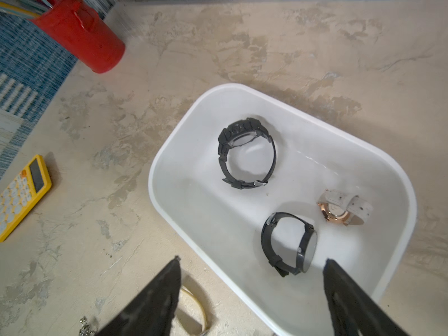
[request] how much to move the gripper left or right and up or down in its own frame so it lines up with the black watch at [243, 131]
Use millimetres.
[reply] The gripper should go 13 mm left and 21 mm up.
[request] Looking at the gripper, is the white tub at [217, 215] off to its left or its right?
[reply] That's left.
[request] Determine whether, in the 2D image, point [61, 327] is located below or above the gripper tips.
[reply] Point [61, 327] appears below the gripper tips in the 2D image.
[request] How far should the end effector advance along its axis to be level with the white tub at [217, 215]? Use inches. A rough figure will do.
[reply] Roughly 5 in ahead of the tips.
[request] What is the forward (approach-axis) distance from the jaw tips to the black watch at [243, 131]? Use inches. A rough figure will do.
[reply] About 6 in.
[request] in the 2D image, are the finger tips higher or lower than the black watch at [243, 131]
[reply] The finger tips are lower in the 2D image.
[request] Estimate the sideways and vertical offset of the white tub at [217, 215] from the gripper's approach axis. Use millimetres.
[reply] To center the white tub at [217, 215] on the tool axis, the gripper moves 49 mm left and 79 mm down.
